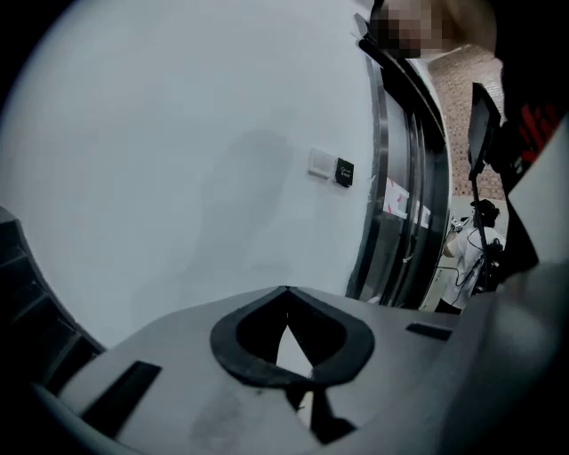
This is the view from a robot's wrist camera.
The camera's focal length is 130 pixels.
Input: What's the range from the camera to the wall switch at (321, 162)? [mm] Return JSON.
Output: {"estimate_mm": 417}
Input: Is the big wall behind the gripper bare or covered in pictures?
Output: Bare
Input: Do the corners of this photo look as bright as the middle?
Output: No, the corners fade to black, while the middle is much brighter.
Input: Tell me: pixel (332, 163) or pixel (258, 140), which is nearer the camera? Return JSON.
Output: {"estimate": "pixel (258, 140)"}
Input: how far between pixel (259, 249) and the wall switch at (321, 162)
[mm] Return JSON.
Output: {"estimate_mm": 346}
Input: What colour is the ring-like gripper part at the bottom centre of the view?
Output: It is black.
